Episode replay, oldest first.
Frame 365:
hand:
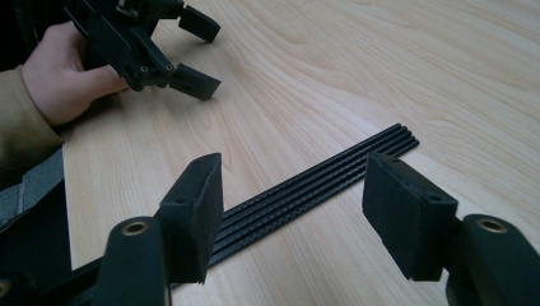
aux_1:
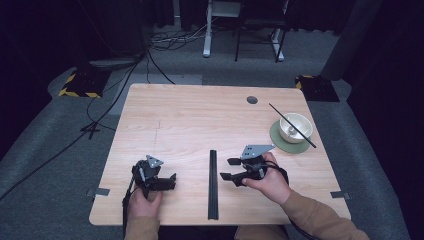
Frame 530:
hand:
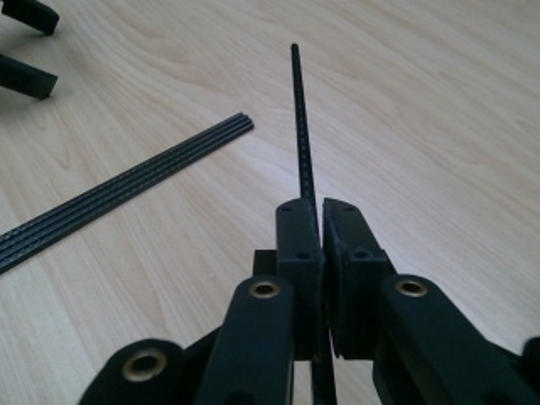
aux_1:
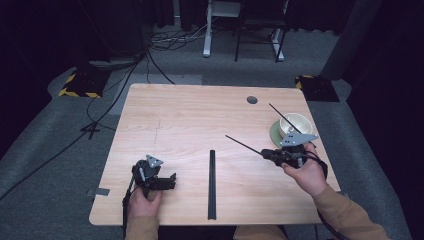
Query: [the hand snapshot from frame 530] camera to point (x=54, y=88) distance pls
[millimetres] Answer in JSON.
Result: {"estimate_mm": 314}
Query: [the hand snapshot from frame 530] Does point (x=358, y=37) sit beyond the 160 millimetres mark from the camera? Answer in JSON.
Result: {"estimate": true}
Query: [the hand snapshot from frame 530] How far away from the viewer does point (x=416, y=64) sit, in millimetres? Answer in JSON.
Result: {"estimate_mm": 320}
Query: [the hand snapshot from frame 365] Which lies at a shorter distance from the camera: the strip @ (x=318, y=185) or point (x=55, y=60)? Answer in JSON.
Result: {"estimate": "strip @ (x=318, y=185)"}
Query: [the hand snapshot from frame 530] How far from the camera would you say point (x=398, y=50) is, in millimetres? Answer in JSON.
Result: {"estimate_mm": 332}
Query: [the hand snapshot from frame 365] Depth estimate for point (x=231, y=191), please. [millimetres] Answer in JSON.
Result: {"estimate_mm": 200}
